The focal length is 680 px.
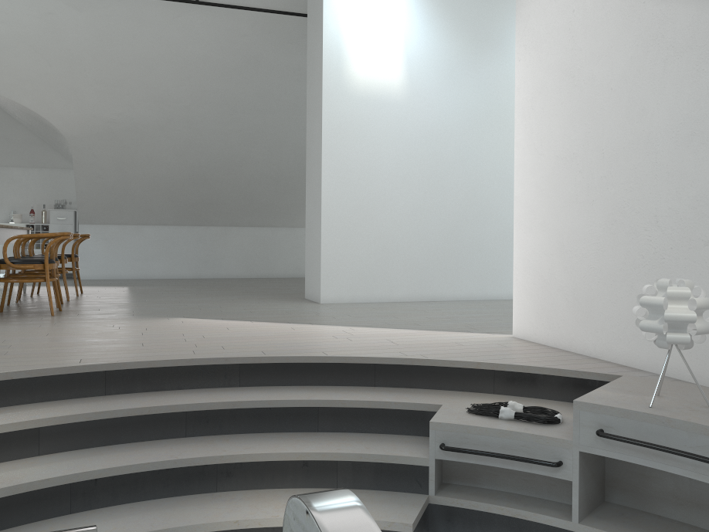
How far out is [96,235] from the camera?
11.4 metres

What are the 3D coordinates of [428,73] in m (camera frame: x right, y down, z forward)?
(0.83, -2.17, 7.63)

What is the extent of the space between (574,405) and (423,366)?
3.78 feet

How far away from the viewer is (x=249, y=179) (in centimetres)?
1113

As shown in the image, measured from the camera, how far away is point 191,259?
39.0 feet

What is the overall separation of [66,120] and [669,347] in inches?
346

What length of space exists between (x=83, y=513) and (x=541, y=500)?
204 cm

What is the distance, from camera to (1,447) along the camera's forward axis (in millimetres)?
3161

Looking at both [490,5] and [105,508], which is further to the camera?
[490,5]

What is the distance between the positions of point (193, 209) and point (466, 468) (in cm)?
898

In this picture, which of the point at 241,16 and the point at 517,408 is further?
the point at 241,16

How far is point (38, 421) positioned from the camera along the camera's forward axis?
3.25 m

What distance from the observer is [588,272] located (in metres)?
4.05

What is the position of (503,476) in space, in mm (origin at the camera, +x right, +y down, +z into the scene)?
(712, 1004, 3296)

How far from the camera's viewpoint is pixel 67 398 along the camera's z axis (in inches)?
144

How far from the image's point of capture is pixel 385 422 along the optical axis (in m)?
3.64

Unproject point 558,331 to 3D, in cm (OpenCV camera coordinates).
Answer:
(130, 42, 435)

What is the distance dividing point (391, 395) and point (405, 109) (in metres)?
4.53

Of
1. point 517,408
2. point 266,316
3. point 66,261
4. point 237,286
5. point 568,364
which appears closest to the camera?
point 517,408

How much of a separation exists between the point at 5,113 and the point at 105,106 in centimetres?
255

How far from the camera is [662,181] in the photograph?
3463 millimetres

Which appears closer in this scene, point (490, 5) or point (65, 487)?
point (65, 487)

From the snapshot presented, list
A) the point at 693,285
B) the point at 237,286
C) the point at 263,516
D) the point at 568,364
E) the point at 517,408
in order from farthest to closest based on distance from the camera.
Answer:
1. the point at 237,286
2. the point at 568,364
3. the point at 517,408
4. the point at 263,516
5. the point at 693,285
